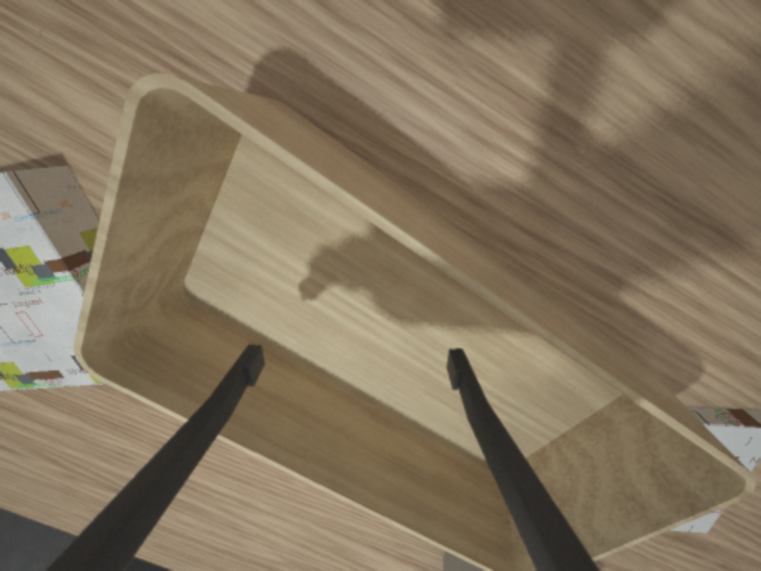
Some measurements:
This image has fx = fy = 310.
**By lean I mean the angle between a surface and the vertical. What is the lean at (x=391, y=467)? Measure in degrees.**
Approx. 0°.

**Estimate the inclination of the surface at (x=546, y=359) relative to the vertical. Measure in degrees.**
Approx. 90°.

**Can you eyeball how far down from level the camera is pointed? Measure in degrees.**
Approx. 63°.

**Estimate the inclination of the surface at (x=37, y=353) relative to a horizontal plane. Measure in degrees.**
Approx. 0°.

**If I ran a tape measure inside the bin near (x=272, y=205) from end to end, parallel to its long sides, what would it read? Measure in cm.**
Approx. 25.6 centimeters.

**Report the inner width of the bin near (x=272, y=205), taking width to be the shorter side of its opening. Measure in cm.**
Approx. 12.5 centimeters.

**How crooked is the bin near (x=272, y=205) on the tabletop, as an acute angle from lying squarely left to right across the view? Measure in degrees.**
Approx. 34°.

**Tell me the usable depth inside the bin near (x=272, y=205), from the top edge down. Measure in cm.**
Approx. 6.4 centimeters.

